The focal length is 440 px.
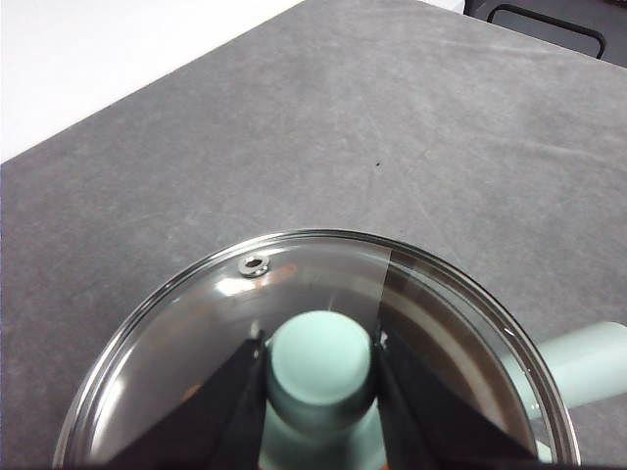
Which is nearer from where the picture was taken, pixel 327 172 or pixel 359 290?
pixel 359 290

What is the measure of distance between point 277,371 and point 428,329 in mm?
78

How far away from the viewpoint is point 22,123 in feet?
1.402

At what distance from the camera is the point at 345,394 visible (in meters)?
0.103

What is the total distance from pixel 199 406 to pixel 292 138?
409 millimetres

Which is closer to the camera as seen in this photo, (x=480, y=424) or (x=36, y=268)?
(x=480, y=424)

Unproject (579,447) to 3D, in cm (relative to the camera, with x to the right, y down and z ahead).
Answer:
(16.5, 13.6, 28.5)

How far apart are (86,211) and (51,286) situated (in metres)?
0.079

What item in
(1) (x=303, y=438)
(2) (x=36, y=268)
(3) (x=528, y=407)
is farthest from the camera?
(2) (x=36, y=268)

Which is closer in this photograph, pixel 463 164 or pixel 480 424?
pixel 480 424

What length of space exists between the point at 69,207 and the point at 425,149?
346 mm

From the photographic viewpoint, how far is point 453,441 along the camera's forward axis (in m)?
0.072

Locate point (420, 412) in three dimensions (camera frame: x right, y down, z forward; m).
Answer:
(0.018, 0.032, 0.080)

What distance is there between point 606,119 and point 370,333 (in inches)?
19.31

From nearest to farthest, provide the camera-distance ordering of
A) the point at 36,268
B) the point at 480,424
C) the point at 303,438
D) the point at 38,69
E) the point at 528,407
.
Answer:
the point at 480,424 → the point at 303,438 → the point at 528,407 → the point at 36,268 → the point at 38,69

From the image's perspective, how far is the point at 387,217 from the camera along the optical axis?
40.3cm

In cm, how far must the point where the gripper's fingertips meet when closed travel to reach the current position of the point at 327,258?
6.4

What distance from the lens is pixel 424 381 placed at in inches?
3.51

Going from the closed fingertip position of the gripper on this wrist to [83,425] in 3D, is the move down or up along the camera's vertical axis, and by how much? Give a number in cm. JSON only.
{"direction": "down", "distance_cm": 3.2}

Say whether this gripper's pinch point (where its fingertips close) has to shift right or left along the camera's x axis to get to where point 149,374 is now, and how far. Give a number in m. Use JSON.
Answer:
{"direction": "left", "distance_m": 0.061}

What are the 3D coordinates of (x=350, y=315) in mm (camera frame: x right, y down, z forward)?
(11, 31, 173)

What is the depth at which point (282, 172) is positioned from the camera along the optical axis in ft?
1.427

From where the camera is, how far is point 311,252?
186 mm

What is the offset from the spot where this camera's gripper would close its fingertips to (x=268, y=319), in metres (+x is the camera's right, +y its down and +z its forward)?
(-0.021, 0.003, 0.047)

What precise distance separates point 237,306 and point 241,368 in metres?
0.078

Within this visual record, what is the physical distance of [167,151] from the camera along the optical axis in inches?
17.62

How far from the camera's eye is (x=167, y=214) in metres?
0.394
